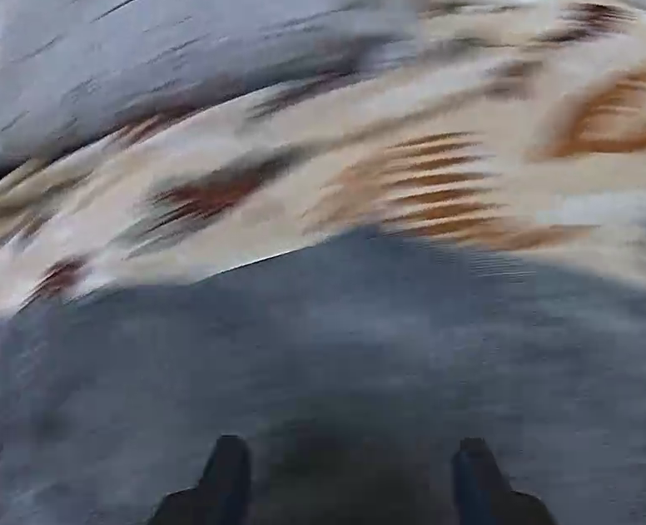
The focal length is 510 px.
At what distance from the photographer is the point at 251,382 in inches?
8.54

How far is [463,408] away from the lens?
6.93 inches

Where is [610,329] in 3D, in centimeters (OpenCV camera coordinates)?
(10.9, 2.3, 17.1)

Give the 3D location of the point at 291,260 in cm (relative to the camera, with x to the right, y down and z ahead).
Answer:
(-1.6, -0.1, 27.0)

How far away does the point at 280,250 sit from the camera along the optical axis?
32.3 cm

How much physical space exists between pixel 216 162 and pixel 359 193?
15.5 centimetres

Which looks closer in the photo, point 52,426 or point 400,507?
point 400,507

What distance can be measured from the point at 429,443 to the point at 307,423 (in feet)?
0.17

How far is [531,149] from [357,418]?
22.2cm

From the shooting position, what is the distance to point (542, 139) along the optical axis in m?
0.32

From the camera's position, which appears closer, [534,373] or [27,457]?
[534,373]

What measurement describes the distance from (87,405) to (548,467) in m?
0.22

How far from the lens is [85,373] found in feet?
0.83

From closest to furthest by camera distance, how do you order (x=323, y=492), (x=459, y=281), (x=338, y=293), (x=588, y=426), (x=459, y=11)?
1. (x=588, y=426)
2. (x=323, y=492)
3. (x=459, y=281)
4. (x=338, y=293)
5. (x=459, y=11)

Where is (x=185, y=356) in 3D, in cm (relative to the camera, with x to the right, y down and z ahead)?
(-6.6, 4.4, 23.7)

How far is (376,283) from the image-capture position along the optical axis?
0.24 m

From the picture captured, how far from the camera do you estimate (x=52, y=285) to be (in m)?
0.40

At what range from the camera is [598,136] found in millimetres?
301

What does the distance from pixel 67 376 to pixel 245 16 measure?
1.106 feet

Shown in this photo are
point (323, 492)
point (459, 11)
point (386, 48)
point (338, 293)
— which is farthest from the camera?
point (459, 11)

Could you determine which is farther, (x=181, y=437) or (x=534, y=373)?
(x=181, y=437)

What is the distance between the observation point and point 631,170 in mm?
270

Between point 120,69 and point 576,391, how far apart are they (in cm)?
50.7
